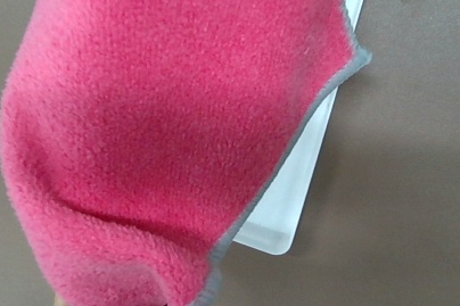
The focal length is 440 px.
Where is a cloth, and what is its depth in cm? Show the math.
Location: (174, 91)
Edge pixels: (18, 52), (301, 130)
Size in the image = sqrt((301 - 18)**2 + (130 - 52)**2) = 294 px
Real size ~ 9.6 cm
Distance from the camera = focal length * real size / size in the image = 440 * 9.6 / 294 = 14.4 cm
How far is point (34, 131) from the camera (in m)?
0.125
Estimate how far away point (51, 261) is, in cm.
13.5
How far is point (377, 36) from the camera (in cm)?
23.3
